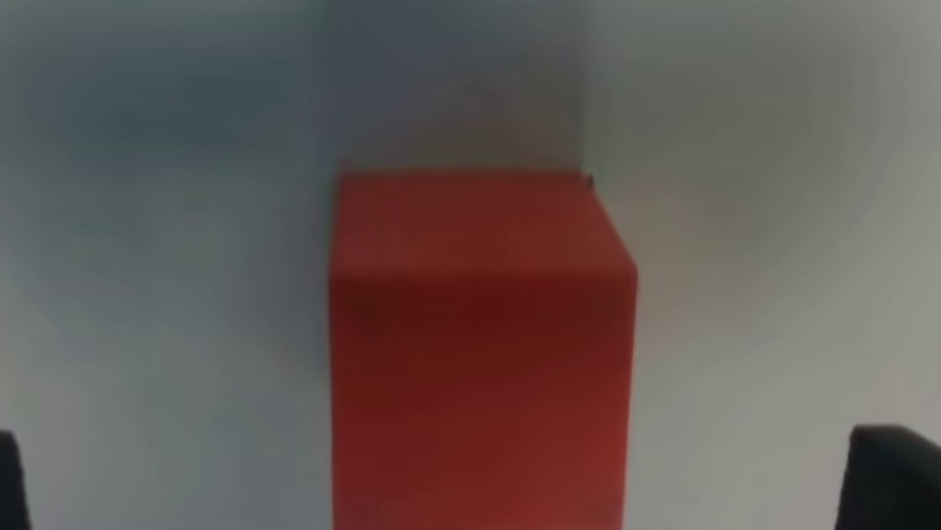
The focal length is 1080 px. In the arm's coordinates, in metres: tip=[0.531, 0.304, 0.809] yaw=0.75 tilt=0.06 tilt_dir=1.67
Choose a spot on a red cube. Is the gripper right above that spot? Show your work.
Red cube: pixel (481, 356)
Going straight down, the gripper lands at: (435, 354)
Error right in the image ≈ 0.006 m
Error up in the image ≈ 0.000 m
Image right, in the arm's axes = (cos(yaw), sin(yaw)) = (cos(0.75), sin(0.75)) = (0.732, 0.682)
Image up, in the arm's axes = (-sin(yaw), cos(yaw)) = (-0.682, 0.732)
Move = error right × image right + error up × image up = 0.006 × (0.732, 0.682) + 0.000 × (-0.682, 0.732) = (0.004, 0.004) m
Goal = tip + move = (0.531, 0.304) + (0.004, 0.004) = (0.535, 0.308) m
Length of the move = √(0.004² + 0.004²) = 0.006 m
Lined up (within 0.02 m)? 0.006 < 0.02, so yes
